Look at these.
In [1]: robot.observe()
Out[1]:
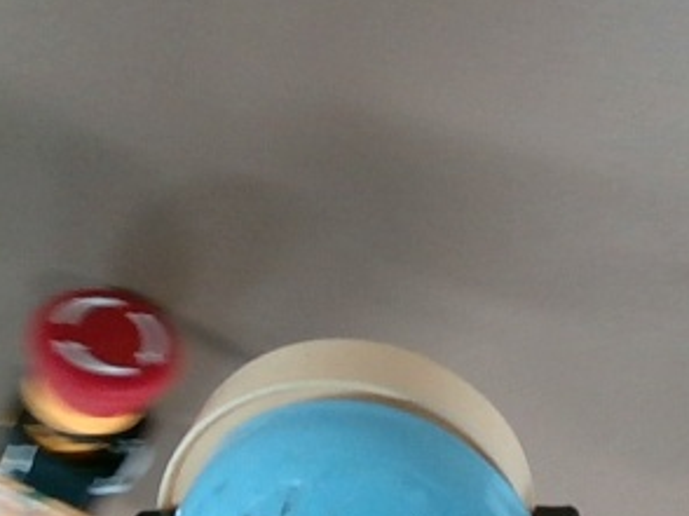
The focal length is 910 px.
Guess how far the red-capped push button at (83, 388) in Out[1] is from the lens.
about 0.234 m
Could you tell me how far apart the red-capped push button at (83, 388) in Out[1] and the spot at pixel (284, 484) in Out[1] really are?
about 0.119 m
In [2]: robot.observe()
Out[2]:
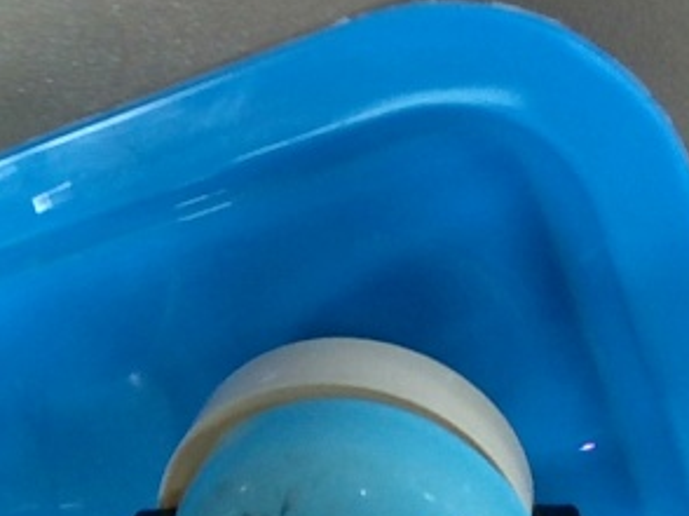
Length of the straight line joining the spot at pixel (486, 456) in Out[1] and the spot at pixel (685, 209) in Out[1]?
about 0.104 m
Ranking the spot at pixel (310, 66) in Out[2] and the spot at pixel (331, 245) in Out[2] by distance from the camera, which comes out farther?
the spot at pixel (331, 245) in Out[2]
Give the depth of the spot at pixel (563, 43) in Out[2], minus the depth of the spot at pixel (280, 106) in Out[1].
-0.108 m
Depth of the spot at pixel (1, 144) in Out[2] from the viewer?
about 0.177 m
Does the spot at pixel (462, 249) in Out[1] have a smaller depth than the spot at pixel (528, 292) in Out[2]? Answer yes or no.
no
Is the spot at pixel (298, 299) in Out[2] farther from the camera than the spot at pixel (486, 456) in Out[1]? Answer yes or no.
yes
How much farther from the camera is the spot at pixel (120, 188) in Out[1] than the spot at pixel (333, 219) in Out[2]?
0.078 m
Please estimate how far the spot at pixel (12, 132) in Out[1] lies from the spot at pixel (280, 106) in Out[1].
about 0.072 m
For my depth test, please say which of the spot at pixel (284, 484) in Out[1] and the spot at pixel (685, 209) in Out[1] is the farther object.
the spot at pixel (685, 209) in Out[1]
